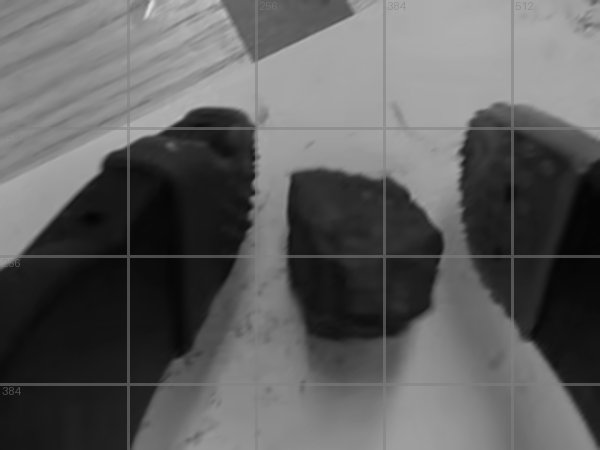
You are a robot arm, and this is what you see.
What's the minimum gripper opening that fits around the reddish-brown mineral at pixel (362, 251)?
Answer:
2.5 cm.
